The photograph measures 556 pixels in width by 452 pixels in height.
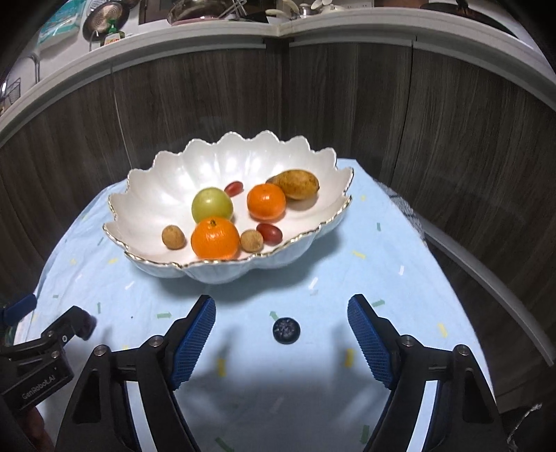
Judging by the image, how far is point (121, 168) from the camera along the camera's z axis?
1.303ft

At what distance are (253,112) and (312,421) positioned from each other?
2.119ft

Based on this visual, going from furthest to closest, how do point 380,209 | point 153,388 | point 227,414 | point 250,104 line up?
point 250,104, point 380,209, point 227,414, point 153,388

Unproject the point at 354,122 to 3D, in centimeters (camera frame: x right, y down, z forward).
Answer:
(15.5, -24.7, 38.9)

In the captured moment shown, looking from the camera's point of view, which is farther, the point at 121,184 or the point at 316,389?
the point at 121,184

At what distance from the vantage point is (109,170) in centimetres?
38.0

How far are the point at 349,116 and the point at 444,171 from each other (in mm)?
230

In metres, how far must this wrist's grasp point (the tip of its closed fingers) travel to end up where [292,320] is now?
0.041

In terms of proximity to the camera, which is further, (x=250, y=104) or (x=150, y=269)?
(x=250, y=104)

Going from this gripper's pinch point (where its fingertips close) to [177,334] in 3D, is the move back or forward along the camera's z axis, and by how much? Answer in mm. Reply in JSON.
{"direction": "back", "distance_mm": 53}

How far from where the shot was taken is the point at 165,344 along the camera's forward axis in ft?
0.229

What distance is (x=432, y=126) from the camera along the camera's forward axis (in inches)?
9.94

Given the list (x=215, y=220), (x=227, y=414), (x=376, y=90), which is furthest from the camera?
(x=376, y=90)

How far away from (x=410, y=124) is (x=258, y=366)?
16.20 inches

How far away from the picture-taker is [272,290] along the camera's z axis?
19.0 cm

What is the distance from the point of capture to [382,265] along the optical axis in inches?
8.07

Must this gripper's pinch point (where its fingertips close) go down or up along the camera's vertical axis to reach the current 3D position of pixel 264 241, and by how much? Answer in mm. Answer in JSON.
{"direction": "up", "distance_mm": 34}

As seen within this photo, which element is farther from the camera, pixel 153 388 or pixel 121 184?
pixel 121 184

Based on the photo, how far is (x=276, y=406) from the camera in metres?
0.115

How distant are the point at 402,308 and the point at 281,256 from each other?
124 millimetres

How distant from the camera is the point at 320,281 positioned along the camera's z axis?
197 millimetres

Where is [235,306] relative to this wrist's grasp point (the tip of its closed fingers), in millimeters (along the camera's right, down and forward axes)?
(-41, 23, 48)

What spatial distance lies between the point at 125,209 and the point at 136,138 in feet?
1.033

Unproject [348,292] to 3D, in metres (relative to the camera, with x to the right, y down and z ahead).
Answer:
(0.062, 0.049, 0.185)

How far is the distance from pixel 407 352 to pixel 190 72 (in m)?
0.591

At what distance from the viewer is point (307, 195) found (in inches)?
9.59

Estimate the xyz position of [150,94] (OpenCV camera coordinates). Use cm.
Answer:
(-29.9, -33.1, 34.0)
